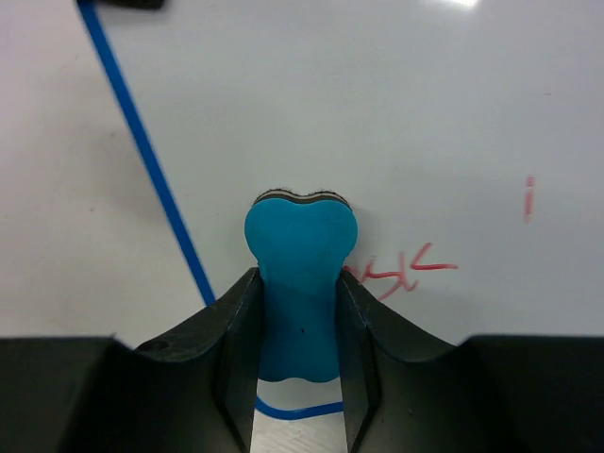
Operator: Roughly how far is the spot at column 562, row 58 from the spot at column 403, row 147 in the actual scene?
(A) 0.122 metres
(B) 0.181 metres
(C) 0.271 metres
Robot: A
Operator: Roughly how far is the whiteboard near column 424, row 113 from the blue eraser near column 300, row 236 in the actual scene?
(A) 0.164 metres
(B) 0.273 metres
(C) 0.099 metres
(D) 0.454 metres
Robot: A
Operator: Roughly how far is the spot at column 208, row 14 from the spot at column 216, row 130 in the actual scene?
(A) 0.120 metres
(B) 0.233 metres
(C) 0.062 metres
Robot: A
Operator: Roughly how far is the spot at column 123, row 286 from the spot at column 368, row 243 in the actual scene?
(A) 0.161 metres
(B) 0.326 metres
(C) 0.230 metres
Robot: A
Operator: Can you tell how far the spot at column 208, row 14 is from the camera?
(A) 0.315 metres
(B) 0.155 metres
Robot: A
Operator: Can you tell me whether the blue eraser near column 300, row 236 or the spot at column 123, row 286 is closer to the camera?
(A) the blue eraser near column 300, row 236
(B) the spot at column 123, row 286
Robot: A
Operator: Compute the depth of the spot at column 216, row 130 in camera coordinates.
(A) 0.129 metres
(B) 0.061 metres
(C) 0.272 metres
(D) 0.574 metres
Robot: C
